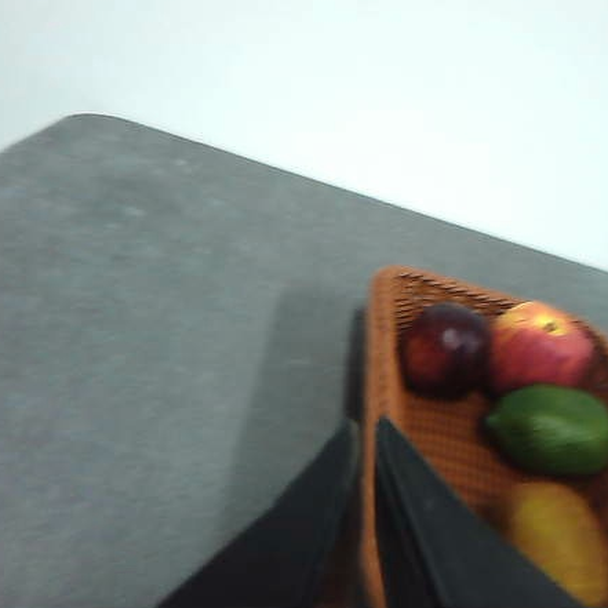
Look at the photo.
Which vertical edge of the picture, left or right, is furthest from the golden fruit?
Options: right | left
left
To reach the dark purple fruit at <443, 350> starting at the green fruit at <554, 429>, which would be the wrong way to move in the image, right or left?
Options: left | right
right
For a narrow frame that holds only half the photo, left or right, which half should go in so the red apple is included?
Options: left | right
right
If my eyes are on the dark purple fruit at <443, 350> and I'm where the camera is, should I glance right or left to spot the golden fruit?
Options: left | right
right
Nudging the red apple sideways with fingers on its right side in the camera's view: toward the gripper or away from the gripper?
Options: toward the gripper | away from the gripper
toward the gripper
